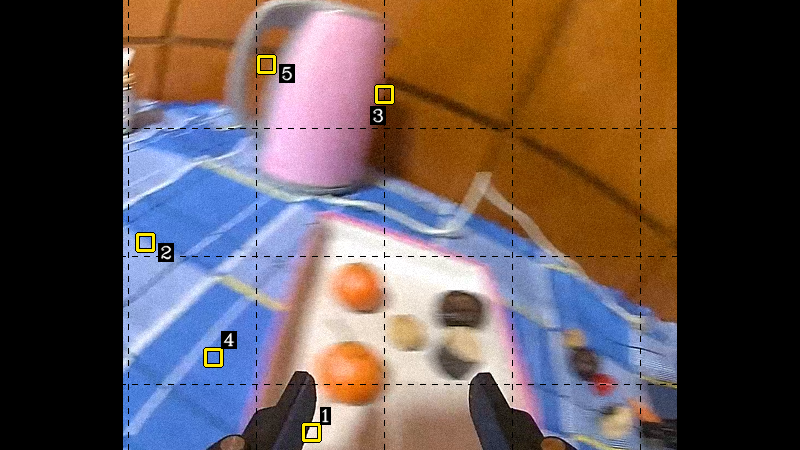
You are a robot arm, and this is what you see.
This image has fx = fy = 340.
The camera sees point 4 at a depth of 19 centimeters.
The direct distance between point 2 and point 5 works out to 44 centimeters.
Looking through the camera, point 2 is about 25 centimeters away.
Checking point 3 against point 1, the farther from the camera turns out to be point 3.
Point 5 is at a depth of 55 centimeters.
